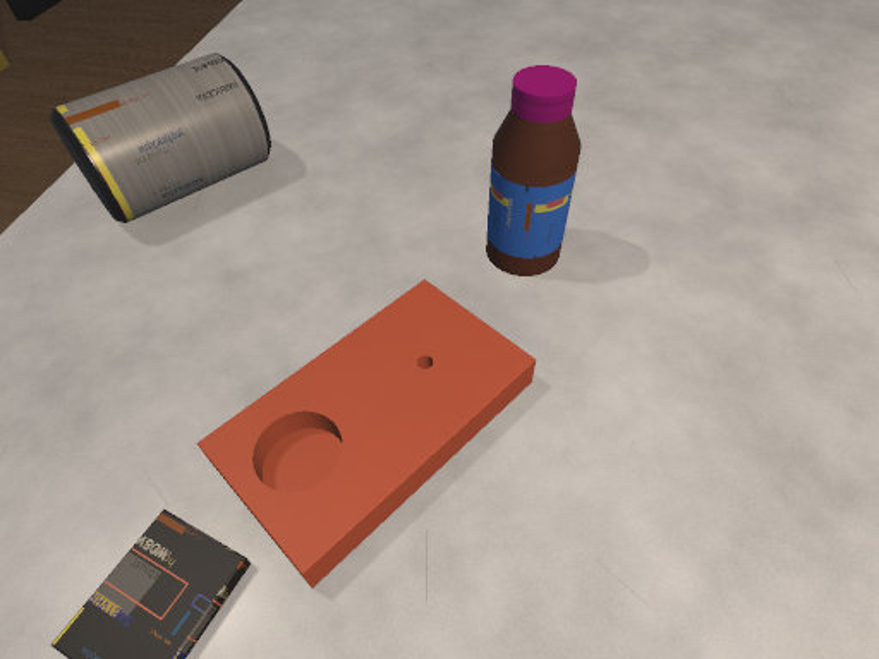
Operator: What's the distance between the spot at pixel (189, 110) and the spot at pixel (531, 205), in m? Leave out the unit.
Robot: 0.216
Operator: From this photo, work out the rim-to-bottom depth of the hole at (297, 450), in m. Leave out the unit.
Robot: 0.016
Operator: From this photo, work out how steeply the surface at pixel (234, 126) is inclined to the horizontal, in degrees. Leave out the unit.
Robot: 73
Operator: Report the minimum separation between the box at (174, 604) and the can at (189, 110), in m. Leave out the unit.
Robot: 0.194
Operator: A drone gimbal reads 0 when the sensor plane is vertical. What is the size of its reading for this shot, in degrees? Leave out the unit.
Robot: 51
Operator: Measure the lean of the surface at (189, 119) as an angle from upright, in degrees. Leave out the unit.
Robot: 37
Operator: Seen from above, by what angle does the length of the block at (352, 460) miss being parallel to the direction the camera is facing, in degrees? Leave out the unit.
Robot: 46
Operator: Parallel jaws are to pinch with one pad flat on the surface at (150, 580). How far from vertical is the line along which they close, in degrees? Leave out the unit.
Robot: 0
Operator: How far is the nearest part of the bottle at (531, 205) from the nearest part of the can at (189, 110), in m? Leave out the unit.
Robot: 0.160
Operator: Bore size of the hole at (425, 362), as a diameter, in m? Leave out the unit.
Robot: 0.008
